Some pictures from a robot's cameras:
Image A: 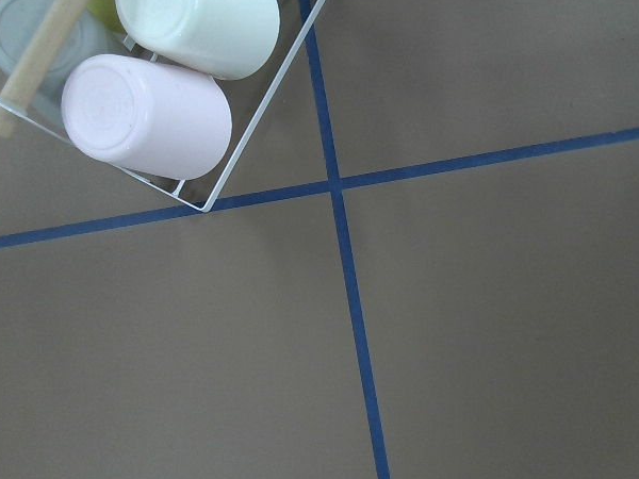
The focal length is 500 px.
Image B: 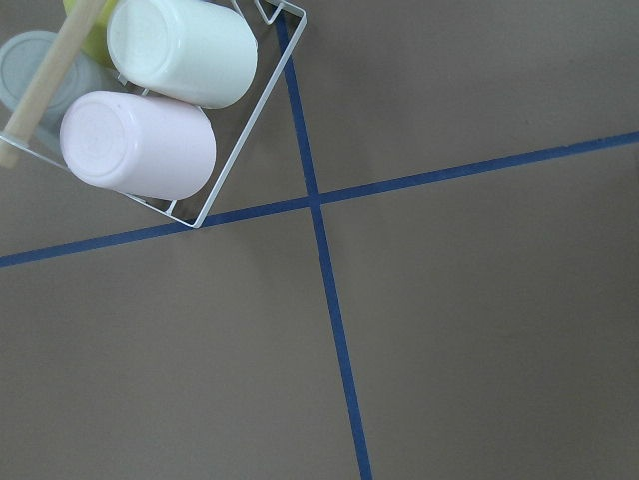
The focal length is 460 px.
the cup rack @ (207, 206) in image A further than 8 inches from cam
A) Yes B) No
A
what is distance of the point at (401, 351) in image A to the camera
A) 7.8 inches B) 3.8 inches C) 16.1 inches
C
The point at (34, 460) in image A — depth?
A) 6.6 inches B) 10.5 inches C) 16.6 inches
C
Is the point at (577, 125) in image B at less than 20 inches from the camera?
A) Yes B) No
A
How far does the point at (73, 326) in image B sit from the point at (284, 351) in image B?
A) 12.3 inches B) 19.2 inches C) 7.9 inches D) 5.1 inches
C
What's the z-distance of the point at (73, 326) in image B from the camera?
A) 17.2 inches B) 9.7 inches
A
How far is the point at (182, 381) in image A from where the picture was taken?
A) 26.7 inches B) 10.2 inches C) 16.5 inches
C
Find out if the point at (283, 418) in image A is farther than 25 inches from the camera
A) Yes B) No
B
